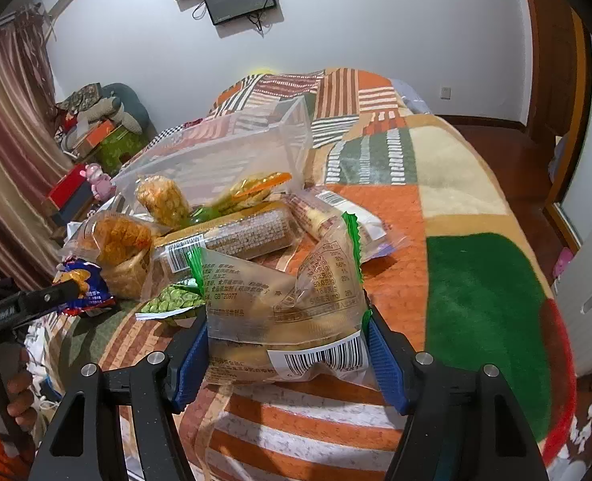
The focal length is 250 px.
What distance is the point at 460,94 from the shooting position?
1.289 meters

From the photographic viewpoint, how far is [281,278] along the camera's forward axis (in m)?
0.101

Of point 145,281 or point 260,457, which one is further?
point 145,281

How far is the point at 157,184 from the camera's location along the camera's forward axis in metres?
0.205

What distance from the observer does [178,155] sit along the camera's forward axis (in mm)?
233

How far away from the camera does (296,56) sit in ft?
4.076

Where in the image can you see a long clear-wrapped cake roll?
(231,237)

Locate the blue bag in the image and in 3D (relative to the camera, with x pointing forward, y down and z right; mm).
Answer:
(85,287), at (167, 42, -198)

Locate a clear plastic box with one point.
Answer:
[231,155]

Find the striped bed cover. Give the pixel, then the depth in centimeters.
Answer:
[307, 434], 9.3 centimeters

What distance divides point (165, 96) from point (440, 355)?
77.79 inches

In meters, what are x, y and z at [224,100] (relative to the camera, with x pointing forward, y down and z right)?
(0.751, -0.501, -0.248)

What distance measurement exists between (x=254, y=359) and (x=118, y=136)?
6.081ft

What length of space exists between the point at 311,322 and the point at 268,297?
20 millimetres

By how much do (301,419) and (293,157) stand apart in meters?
0.212

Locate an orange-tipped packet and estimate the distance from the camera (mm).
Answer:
(255, 188), 191 mm

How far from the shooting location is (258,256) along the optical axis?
0.188 metres

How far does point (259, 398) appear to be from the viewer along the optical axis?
112 mm

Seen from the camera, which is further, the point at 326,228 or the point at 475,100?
the point at 475,100

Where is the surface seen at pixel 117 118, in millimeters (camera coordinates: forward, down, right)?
(1260, -892, -1264)

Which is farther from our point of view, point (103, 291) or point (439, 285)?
point (103, 291)

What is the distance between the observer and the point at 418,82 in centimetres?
129.8
